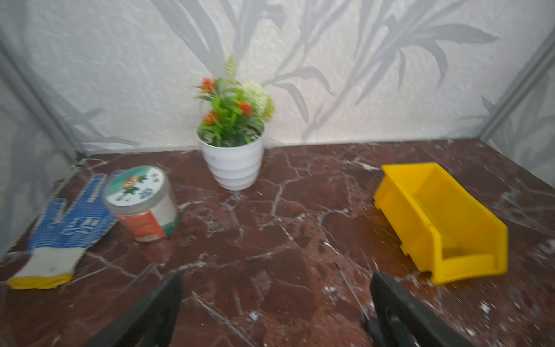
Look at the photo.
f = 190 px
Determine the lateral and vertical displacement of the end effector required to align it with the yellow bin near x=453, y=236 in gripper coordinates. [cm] right: 31.7 cm, down: 16.5 cm
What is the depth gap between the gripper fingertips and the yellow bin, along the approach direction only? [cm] approximately 19.7 cm
